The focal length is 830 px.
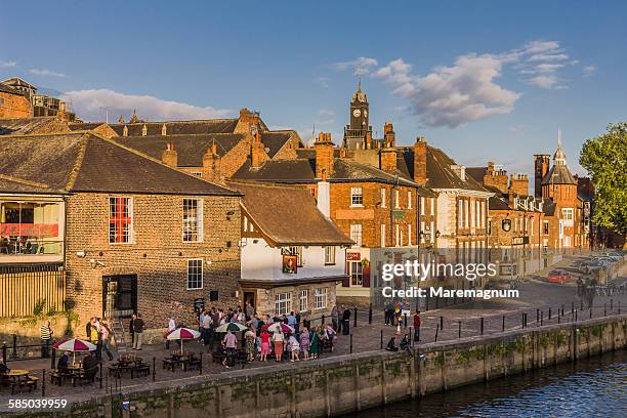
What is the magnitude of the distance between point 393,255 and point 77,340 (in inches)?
1400

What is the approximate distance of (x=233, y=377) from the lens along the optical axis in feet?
95.0

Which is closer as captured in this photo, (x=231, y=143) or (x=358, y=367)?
(x=358, y=367)

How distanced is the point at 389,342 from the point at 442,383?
4.15 metres

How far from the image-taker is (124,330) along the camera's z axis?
3753cm

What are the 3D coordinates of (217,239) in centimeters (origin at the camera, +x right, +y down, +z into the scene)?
(-491, 155, 4269)

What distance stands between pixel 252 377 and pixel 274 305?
14248 millimetres

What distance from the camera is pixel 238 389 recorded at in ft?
95.5

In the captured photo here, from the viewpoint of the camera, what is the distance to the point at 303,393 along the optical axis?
31.7 m

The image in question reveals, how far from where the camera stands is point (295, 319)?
131ft

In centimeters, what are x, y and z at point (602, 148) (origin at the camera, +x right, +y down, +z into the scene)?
(2611, -550, 7519)

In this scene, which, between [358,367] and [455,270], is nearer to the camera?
[358,367]

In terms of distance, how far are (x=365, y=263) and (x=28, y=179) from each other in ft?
90.4

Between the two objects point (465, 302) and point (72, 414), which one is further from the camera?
point (465, 302)

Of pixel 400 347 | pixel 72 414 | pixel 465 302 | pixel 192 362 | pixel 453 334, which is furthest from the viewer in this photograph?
pixel 465 302

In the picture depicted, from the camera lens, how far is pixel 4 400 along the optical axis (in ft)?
82.6

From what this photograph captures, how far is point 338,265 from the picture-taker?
165ft

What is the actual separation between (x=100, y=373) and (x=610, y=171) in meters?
57.2

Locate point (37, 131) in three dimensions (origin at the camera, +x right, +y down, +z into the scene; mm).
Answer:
(-23044, -6456, 69562)

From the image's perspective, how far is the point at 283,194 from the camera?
50.1m

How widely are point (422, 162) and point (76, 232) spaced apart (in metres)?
39.9

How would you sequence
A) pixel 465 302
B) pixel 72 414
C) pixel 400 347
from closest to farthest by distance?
1. pixel 72 414
2. pixel 400 347
3. pixel 465 302

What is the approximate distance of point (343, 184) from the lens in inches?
2338
